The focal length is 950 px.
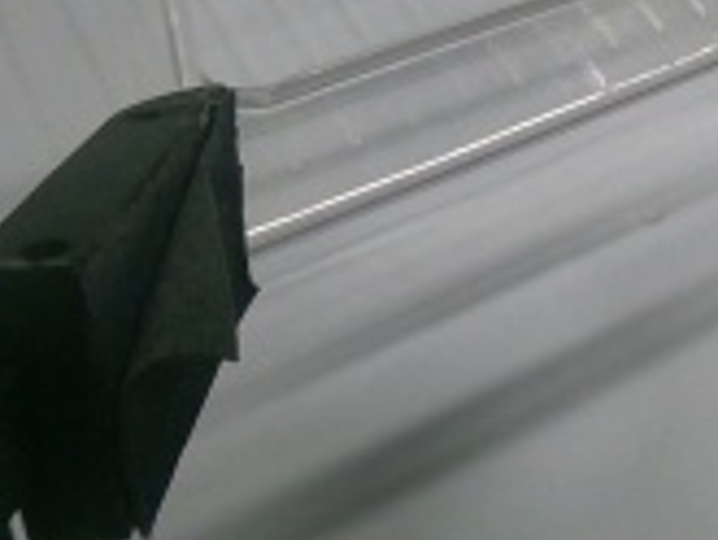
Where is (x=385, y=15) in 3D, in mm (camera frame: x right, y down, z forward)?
(5, -46, 170)

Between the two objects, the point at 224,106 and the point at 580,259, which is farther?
the point at 580,259

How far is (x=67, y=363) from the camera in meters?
0.08

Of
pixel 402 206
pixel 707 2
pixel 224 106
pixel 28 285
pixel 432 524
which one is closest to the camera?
pixel 28 285

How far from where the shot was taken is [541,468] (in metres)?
0.14

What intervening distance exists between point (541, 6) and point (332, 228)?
0.06 metres

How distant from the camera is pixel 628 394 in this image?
141mm

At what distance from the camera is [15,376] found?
0.08 meters

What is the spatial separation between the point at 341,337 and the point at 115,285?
68mm

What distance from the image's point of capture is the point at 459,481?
134 mm

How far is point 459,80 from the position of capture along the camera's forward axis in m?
0.16

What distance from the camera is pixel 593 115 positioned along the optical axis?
0.16 metres

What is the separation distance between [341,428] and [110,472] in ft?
0.20

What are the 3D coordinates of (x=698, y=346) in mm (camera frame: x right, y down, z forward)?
(54, 12, 144)

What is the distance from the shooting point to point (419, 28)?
16.9cm

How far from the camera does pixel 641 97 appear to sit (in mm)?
165

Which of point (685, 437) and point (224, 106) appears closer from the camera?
point (224, 106)

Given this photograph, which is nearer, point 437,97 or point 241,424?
point 241,424

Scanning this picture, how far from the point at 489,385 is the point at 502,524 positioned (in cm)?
2.0

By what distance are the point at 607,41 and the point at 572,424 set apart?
74mm

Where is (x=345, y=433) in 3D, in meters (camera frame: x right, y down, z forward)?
(-0.001, 0.023, 0.137)

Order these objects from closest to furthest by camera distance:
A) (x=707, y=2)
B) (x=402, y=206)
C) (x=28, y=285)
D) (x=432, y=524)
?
(x=28, y=285) < (x=432, y=524) < (x=402, y=206) < (x=707, y=2)
